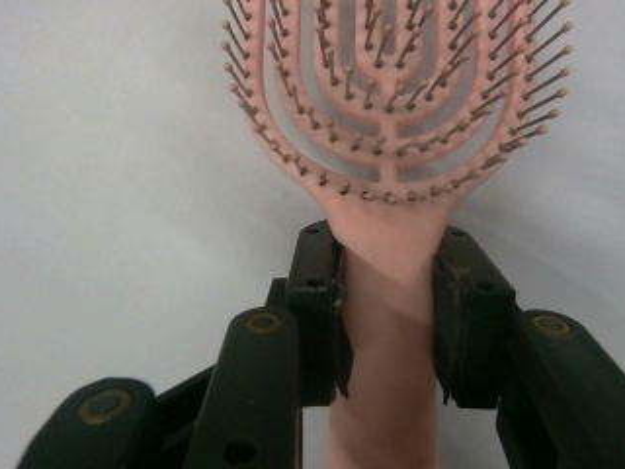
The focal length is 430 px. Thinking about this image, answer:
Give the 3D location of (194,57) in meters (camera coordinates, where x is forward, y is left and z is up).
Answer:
(0.149, 0.040, 0.061)

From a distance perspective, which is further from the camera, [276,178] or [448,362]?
[276,178]

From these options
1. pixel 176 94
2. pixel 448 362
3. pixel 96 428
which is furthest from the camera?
pixel 176 94

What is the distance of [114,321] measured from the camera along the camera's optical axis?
0.142 metres

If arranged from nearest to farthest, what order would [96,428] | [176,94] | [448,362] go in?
[96,428] < [448,362] < [176,94]

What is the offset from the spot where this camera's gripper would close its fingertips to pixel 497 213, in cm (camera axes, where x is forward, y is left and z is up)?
(2.2, -4.4, 1.3)

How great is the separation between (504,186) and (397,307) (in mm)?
71

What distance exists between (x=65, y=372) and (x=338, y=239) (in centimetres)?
10.8

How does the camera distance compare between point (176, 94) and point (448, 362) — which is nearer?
point (448, 362)

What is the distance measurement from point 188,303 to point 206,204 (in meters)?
0.033

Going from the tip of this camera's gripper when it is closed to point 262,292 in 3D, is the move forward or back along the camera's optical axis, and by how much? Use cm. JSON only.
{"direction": "forward", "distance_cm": 2.7}

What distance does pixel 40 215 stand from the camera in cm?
14.8

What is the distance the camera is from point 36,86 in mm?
153

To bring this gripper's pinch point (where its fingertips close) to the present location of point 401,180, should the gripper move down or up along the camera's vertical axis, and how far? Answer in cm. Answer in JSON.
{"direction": "up", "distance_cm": 1.8}

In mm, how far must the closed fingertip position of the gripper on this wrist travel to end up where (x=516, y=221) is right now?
55

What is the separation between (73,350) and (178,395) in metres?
0.098

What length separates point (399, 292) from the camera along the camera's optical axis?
0.291 feet

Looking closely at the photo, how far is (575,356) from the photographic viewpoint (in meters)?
0.059

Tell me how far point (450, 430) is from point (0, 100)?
187mm

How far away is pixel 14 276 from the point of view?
14.7 centimetres

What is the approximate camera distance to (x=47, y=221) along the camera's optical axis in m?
0.148

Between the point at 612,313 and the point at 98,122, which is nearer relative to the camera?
the point at 612,313

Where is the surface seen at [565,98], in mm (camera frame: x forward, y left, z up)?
(136, -84, 45)

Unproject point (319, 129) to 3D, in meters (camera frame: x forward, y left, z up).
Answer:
(0.089, -0.002, 0.022)

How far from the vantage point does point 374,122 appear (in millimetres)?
90

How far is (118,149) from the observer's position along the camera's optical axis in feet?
0.486
